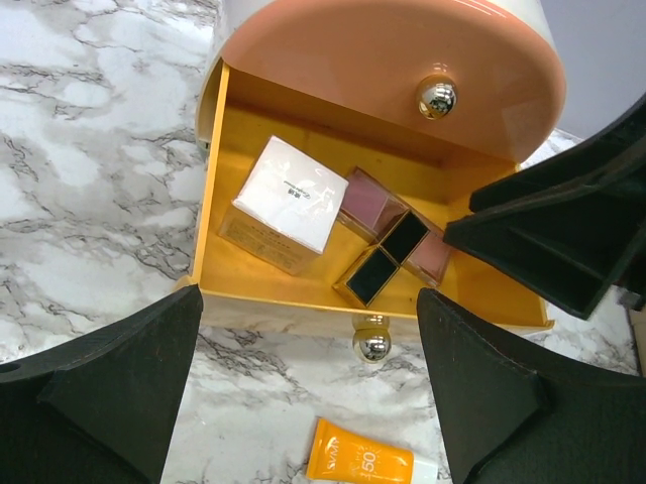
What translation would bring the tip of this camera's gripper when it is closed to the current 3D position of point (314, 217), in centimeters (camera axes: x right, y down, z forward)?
(0.0, -3.6, 8.1)

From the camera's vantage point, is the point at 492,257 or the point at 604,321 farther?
the point at 604,321

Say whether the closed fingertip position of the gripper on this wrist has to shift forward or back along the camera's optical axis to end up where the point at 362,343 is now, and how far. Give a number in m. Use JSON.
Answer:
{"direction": "forward", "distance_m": 0.079}

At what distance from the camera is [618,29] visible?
50.1 cm

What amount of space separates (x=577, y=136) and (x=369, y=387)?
60.9 centimetres

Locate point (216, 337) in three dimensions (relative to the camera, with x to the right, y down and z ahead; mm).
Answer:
(-91, 75, 326)

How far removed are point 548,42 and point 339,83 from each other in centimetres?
10.8

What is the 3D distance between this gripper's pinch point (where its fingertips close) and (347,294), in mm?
114

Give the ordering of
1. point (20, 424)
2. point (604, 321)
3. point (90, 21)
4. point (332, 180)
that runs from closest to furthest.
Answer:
1. point (20, 424)
2. point (332, 180)
3. point (90, 21)
4. point (604, 321)

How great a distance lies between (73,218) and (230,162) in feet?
0.47

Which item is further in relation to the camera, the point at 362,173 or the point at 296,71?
the point at 362,173

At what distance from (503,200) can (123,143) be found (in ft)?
1.03

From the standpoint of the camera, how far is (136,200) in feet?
1.10

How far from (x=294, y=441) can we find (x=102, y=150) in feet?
0.97

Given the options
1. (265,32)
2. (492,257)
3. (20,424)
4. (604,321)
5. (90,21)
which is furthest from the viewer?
(604,321)

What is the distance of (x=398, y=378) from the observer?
38.3 cm

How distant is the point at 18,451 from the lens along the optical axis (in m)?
0.06

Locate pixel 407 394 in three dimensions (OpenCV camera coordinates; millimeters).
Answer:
(78, 143, 381)

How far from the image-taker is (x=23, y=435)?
6.2 centimetres

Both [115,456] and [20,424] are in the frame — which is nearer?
[20,424]

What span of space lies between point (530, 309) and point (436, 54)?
0.553 feet

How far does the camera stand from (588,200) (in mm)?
171

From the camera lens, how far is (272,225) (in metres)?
0.22

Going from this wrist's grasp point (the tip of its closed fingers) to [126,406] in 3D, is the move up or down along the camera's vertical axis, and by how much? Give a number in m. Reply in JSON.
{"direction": "down", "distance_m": 0.019}

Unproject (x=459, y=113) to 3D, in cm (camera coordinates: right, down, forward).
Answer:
(7.9, -7.9, 23.3)

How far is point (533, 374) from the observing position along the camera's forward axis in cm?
6.9

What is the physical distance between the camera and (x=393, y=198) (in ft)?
1.03
